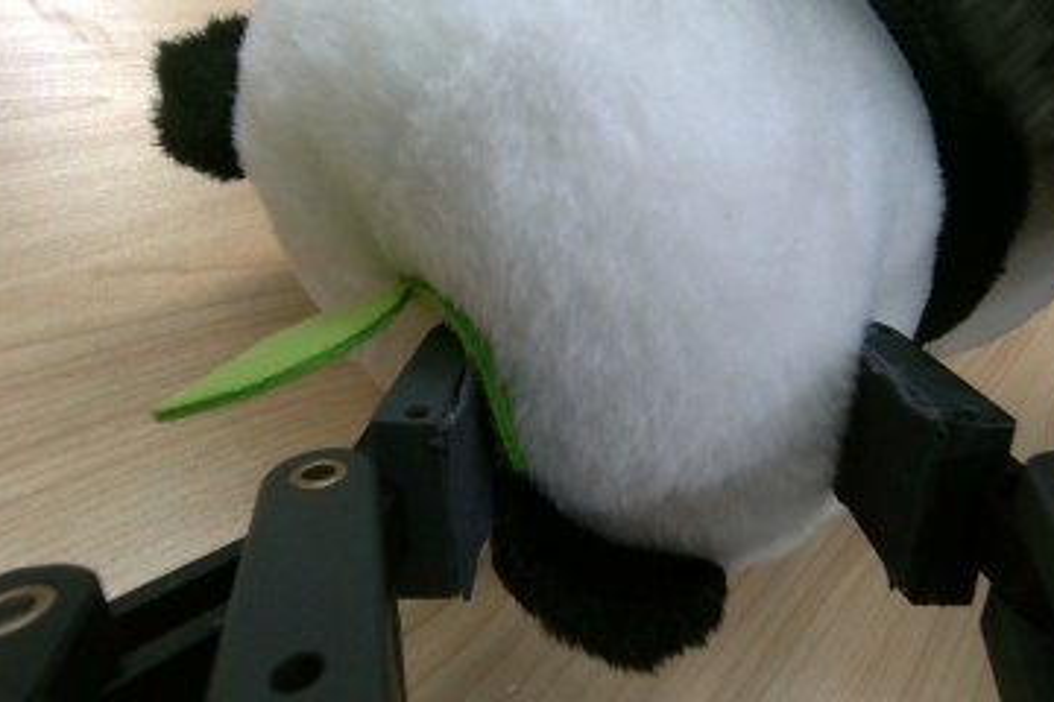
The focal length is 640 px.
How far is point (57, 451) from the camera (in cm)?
12.2
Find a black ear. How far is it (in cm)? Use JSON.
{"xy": [622, 601], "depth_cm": 8.4}
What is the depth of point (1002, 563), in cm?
6.5
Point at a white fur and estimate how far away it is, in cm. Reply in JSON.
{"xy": [642, 168], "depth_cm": 7.7}
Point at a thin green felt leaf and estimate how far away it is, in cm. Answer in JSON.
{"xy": [320, 343], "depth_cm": 8.4}
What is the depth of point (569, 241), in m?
0.078
